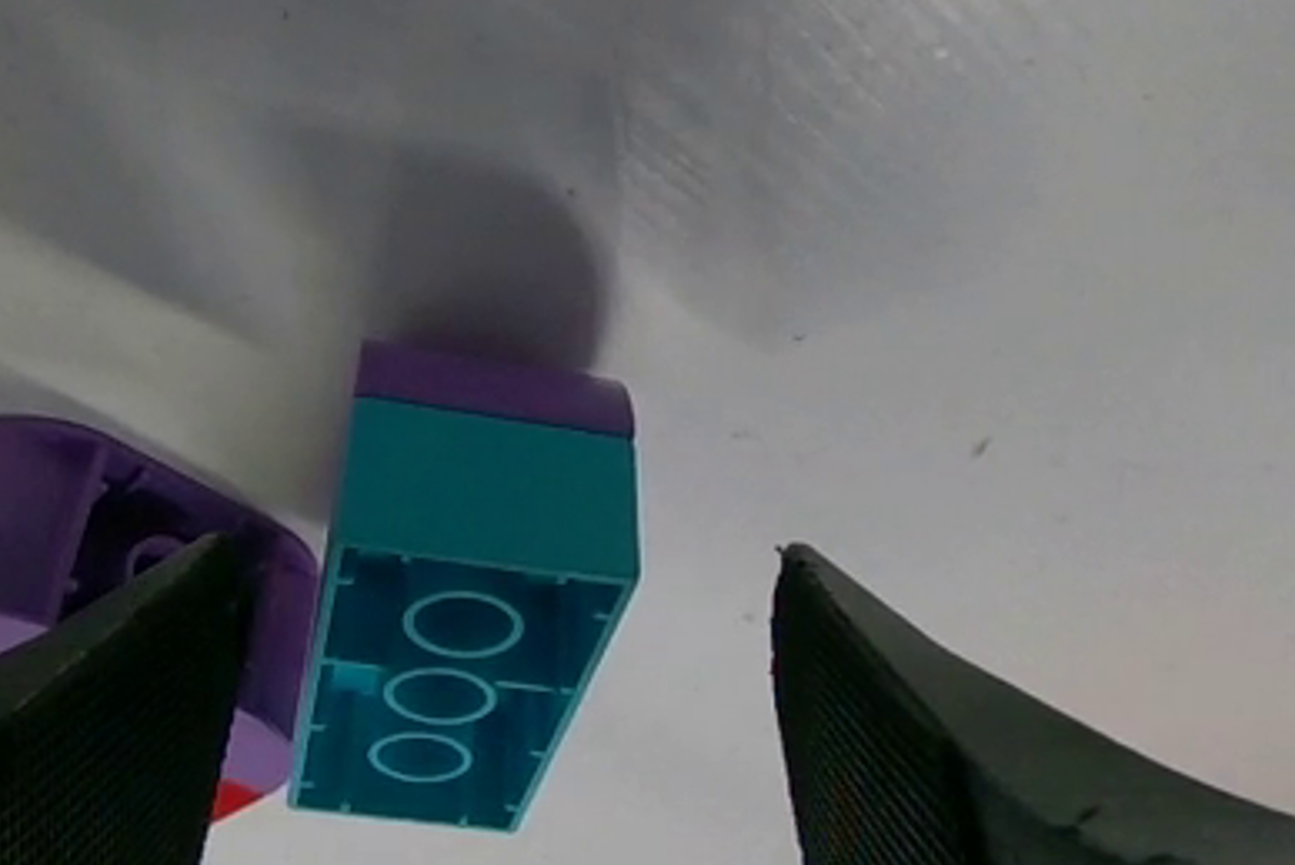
the teal brick seen at (472, 632) how wide
(A) 0.3 inches
(B) 1.2 inches
(C) 2.5 inches
(D) 0.6 inches
Answer:
B
Judging from the image, how far is the tabletop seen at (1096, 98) from the teal brick seen at (472, 632)?
(A) 0.8 inches
(B) 3.5 inches
(C) 2.2 inches
(D) 1.3 inches
Answer:
B
Report the depth value at the purple brick seen at (495, 389).
(A) 3.6 inches
(B) 1.4 inches
(C) 2.2 inches
(D) 5.9 inches
Answer:
D
